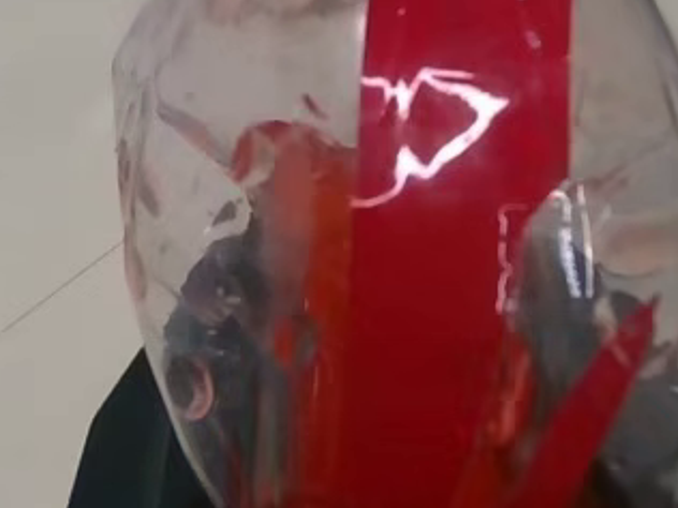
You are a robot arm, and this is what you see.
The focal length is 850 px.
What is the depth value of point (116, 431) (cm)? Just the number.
6.7

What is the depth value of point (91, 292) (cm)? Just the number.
29.9

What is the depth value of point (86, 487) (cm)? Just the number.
6.3

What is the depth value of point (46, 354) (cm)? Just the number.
27.9

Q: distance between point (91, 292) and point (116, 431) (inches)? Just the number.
9.6

